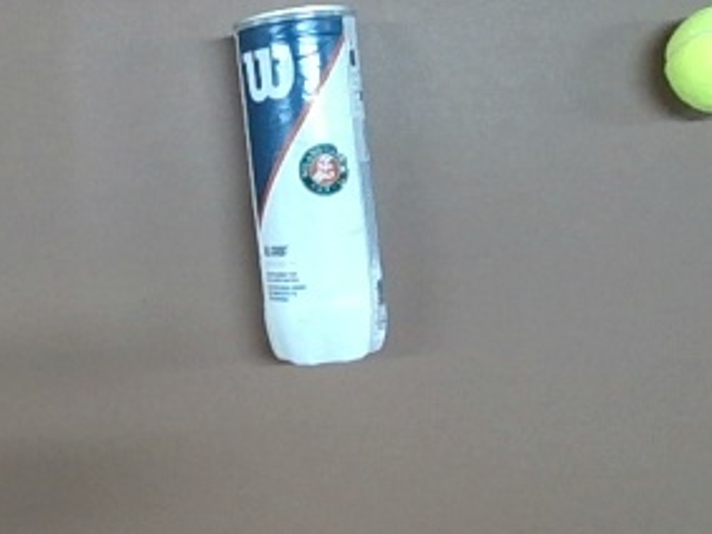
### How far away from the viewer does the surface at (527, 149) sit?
66.5 centimetres.

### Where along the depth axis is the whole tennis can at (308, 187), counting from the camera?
57.3 centimetres.

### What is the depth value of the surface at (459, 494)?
68.0 centimetres.

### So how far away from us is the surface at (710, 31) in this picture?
62.1 centimetres.

